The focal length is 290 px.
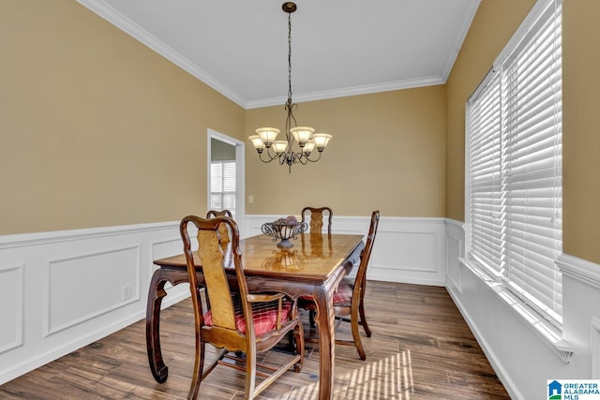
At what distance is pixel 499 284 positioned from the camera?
1.91 metres

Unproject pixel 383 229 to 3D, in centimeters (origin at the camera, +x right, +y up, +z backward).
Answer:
(117, -42, -407)

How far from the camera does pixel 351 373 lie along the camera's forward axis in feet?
6.31

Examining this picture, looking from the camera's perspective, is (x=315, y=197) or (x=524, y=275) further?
(x=315, y=197)

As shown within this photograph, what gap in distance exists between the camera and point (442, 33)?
9.21 feet

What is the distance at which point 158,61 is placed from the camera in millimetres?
3070

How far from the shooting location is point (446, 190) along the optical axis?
376cm

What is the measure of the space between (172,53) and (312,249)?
8.62 ft

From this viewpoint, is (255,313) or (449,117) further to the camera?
(449,117)

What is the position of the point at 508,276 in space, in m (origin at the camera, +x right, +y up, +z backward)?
(1.29, -0.48, -1.80)

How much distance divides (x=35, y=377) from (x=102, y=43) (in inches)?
101

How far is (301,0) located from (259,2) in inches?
13.5

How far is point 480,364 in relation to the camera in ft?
6.53

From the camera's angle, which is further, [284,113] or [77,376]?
[284,113]

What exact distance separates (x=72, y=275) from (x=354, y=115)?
3671 mm

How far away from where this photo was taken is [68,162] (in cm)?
222

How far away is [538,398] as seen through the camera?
4.44ft

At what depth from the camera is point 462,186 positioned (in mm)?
2910

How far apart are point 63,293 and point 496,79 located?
3.51 m

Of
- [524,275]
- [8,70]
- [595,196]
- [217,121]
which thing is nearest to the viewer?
[595,196]

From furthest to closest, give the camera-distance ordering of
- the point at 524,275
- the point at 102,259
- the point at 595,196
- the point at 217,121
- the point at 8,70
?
the point at 217,121 → the point at 102,259 → the point at 8,70 → the point at 524,275 → the point at 595,196

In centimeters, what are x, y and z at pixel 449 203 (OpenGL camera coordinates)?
(182, -5, -355)

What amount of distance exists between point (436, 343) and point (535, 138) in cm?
167
